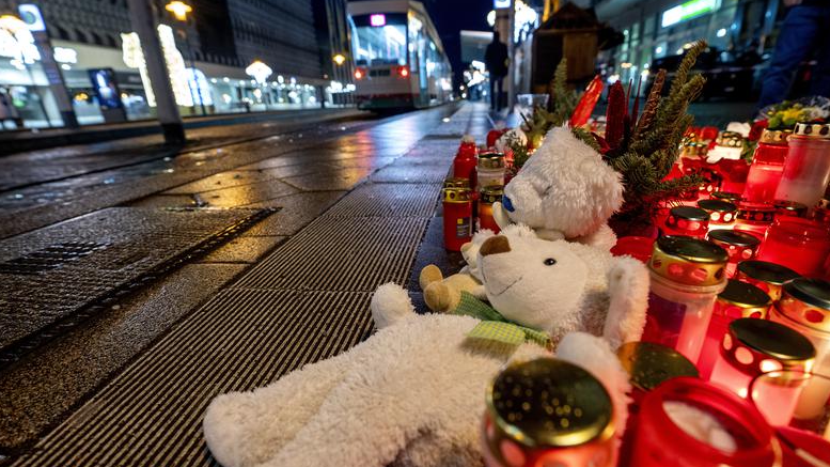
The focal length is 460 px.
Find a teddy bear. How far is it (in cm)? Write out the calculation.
Pixel: (564, 192)
Opposite edges: (504, 186), (622, 199)
Size in the image = √((622 - 504)² + (199 - 186)²) = 119 px
True size ≈ 11.0 cm
Depth = focal length · true size / size in the image = 460 · 11.0 / 119 = 42.5 cm
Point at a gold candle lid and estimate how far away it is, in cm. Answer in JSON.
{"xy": [550, 422], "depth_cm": 21.4}
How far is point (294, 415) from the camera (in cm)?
37.9
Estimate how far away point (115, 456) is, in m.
0.380
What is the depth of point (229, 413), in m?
0.378
